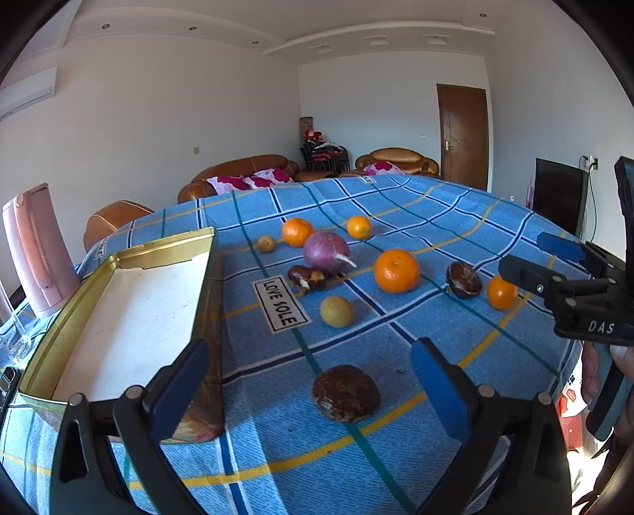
Quick check: width of the small yellow fruit @ (x=335, y=310)? (Unit: mm)
=> I'd say 28 mm.
Which one is closer to the lens, the gold tin tray @ (x=203, y=421) or the small yellow fruit @ (x=335, y=310), in this image?
=> The gold tin tray, I think.
